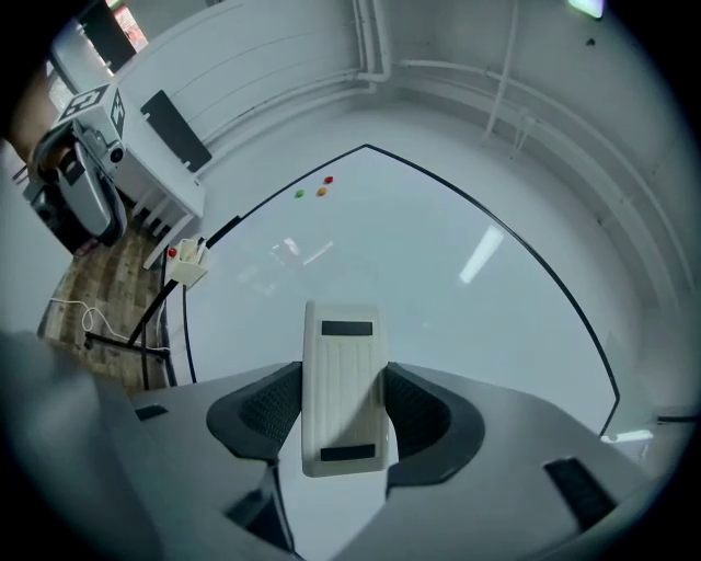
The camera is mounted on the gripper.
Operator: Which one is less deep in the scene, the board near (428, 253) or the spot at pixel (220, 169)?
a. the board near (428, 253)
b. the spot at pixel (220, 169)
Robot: a.
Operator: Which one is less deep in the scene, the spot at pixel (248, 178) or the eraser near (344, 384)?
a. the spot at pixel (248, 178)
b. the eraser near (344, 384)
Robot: b.
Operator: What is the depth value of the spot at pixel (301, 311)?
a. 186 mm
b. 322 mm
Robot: b.
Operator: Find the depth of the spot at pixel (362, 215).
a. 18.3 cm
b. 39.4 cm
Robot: b.
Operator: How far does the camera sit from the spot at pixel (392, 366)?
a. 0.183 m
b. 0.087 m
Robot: b.
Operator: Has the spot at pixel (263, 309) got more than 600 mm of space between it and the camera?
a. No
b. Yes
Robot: a.
